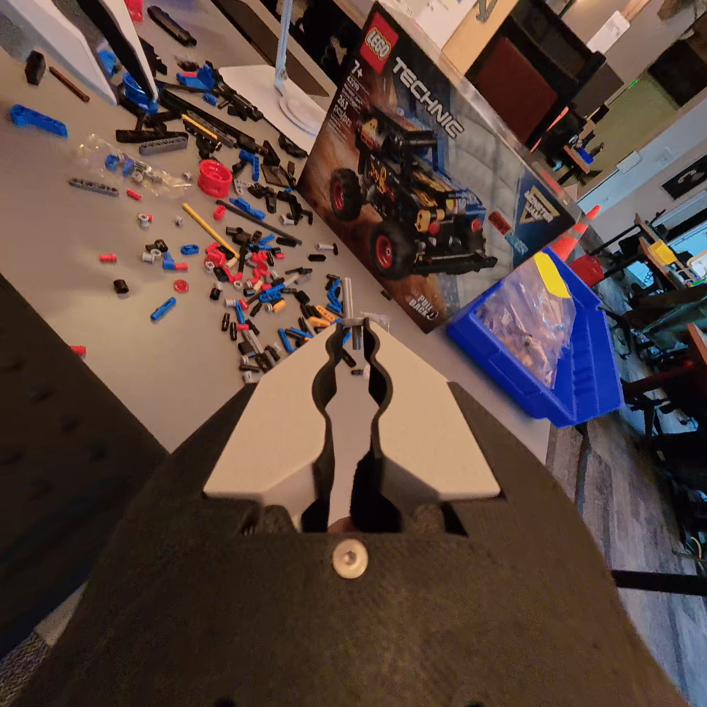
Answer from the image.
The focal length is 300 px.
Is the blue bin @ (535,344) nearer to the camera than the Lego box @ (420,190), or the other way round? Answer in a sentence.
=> The closer one is the Lego box.
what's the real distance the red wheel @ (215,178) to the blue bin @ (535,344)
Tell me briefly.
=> About 44.0 cm apart.
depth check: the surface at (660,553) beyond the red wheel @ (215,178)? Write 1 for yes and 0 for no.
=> 1
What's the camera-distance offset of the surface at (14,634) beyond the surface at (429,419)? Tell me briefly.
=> Roughly 4.3 cm.
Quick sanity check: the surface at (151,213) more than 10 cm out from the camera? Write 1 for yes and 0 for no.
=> 1
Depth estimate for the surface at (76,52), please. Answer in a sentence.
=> It's about 15.9 cm away.
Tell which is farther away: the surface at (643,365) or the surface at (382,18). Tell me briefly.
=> Farther: the surface at (643,365)
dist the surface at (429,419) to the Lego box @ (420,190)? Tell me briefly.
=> Roughly 29.9 cm in a straight line.
